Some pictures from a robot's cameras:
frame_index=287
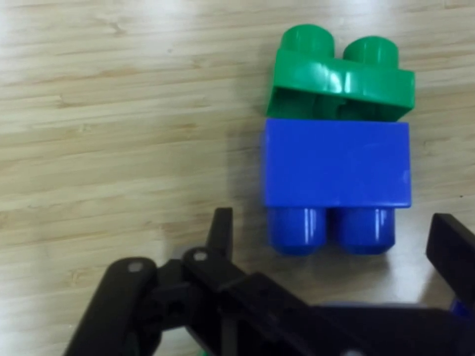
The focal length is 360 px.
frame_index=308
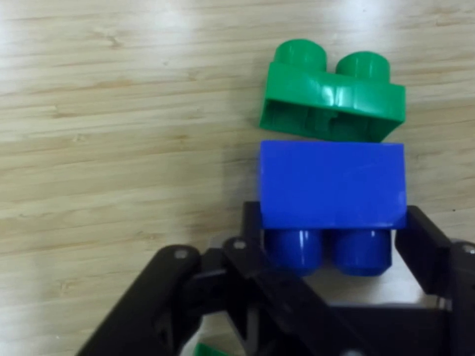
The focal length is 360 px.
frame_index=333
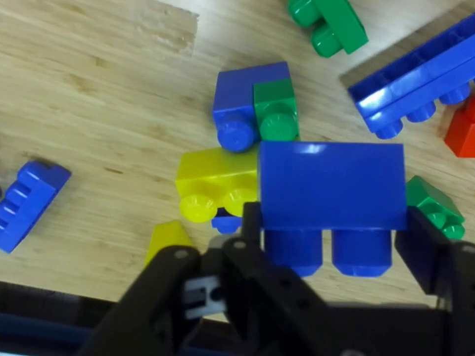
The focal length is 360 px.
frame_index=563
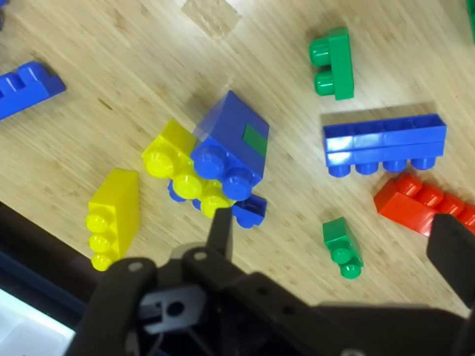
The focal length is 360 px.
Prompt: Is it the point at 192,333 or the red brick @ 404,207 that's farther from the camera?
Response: Farther: the red brick @ 404,207

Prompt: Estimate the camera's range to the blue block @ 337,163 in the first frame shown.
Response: 15cm, roughly.

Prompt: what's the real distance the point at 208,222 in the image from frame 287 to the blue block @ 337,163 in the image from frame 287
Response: 7cm or so.

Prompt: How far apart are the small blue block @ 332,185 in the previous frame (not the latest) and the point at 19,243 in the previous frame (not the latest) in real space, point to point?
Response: Roughly 42cm.

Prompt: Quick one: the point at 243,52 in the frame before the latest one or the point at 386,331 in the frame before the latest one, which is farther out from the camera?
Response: The point at 243,52 in the frame before the latest one, it's more distant.

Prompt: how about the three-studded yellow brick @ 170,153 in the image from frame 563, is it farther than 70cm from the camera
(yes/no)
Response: no

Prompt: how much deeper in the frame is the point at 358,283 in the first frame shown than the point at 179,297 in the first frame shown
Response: Around 6cm deeper.

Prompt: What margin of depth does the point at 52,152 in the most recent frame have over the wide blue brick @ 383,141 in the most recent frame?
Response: By about 11cm.

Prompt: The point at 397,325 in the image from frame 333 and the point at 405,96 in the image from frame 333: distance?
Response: 26cm or so.

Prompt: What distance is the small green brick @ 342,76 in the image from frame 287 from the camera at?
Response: Depth: 15cm.

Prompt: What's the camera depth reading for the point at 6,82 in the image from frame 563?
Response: Maybe 41cm.

